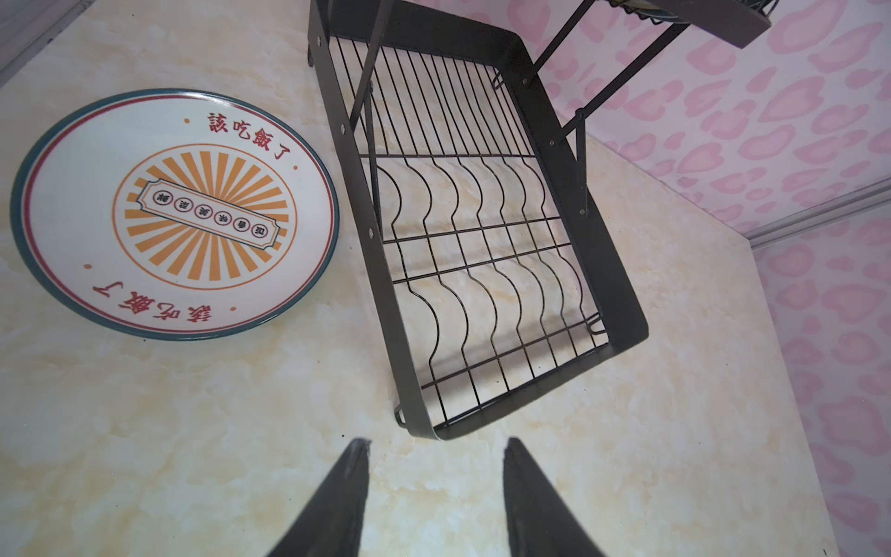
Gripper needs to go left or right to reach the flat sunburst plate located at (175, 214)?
Left.
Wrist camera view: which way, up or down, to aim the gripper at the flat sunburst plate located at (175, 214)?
Up.
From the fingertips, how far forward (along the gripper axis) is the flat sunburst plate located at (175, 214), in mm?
Approximately 178 millimeters.
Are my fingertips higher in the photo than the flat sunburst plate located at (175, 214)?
No.
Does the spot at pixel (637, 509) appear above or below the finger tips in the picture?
Below.
